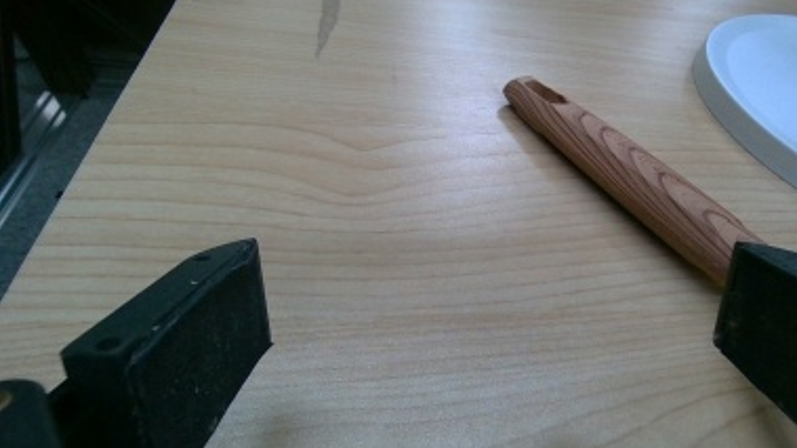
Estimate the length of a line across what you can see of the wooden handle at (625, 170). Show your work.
True span ≈ 1.9 cm
Endpoints: (608, 192), (643, 150)
Span in pixels = √((643 − 608)² + (192 − 150)²) = 55 px
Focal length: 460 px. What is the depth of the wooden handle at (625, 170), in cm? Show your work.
Distance from the camera = focal length × true span ÷ span in pixels = 460 × 1.9 ÷ 55 = 15.9 cm
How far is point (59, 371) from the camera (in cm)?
10.7
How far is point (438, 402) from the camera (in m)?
0.12
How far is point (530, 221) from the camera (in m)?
0.16
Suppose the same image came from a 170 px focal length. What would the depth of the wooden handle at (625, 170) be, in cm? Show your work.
Distance from the camera = focal length × true span ÷ span in pixels = 170 × 1.9 ÷ 55 = 5.9 cm
